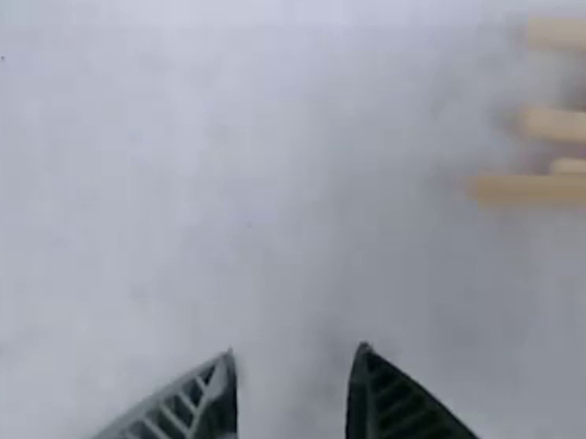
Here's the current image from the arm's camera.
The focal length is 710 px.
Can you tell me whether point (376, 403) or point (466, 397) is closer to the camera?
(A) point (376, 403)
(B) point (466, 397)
A
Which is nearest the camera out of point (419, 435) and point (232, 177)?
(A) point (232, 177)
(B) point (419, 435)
B
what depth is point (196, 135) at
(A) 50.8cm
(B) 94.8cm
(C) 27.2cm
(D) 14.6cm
D
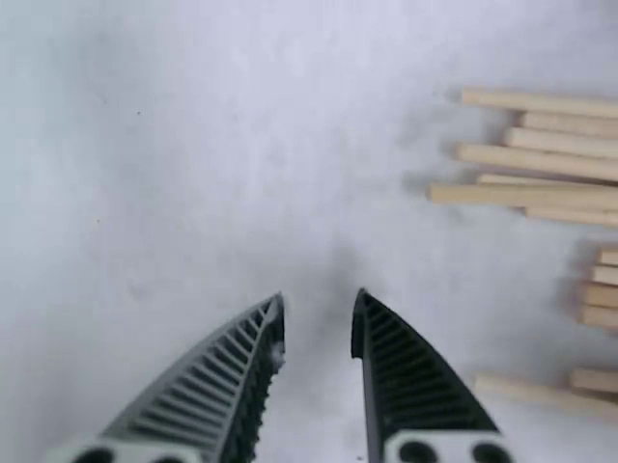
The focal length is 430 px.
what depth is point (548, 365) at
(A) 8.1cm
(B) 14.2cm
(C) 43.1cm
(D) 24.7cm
B
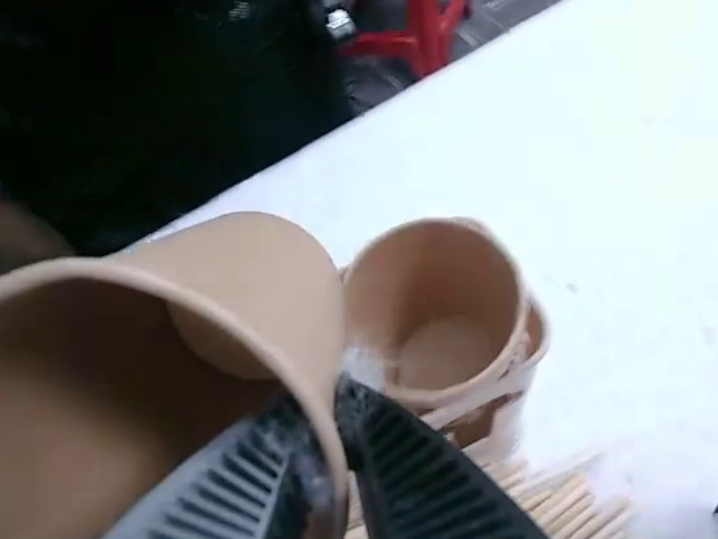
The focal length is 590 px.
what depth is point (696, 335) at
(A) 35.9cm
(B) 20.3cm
A
